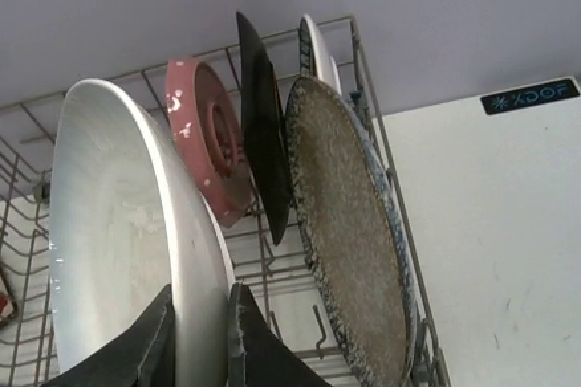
Considering only the image's vertical axis, the way the speckled grey plate at (352, 232) lies from the black plate at (263, 133) is down.
Carrying the large white plate at (118, 187) to the speckled grey plate at (352, 232) means a horizontal move to the right in the frame.
The black plate at (263, 133), when compared with the large white plate at (118, 187) in the photo, sits on the right.
the large white plate at (118, 187) is the destination; in depth from the camera, the speckled grey plate at (352, 232) goes closer
